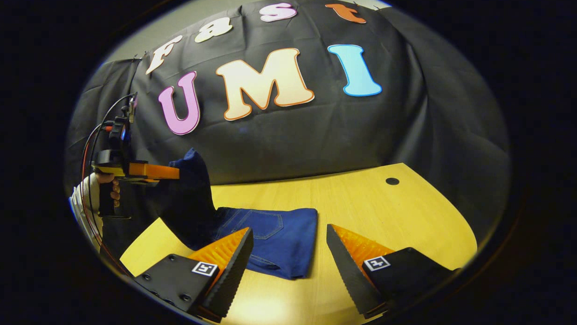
**Question:** please estimate depth for pixel (228, 128)
(Unit: centimetres)
**Answer:** The depth is 55.6 cm.

**Question:** Is it the case that pixel (281, 213) lies farther from the camera than pixel (324, 169)?
**Answer:** No.

**Question:** Quick one: depth of pixel (331, 209) (centimetres)?
**Answer:** 41.6 cm from the camera.

**Question:** I want to know how far pixel (261, 104) is from the camera. (Unit: centimetres)
**Answer:** Approximately 51.3 cm.

